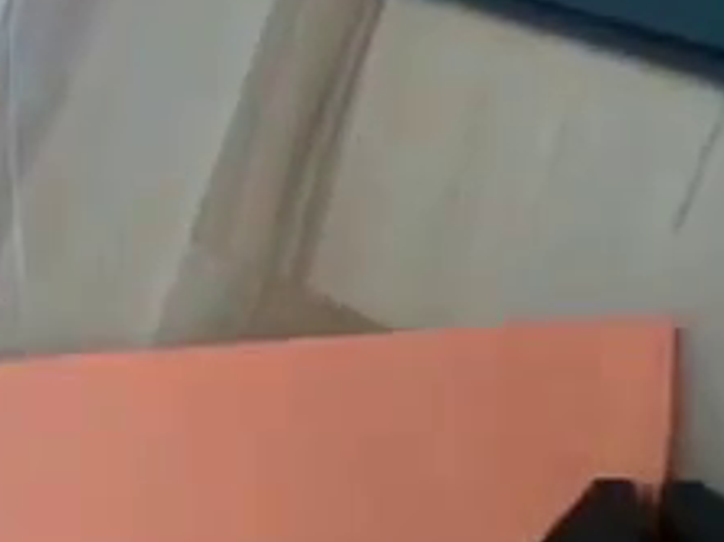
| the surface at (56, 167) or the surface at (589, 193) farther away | The surface at (56, 167). |
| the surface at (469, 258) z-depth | 9 centimeters. |
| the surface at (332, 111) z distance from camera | 10 centimeters. |
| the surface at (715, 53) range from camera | 8 centimeters. |
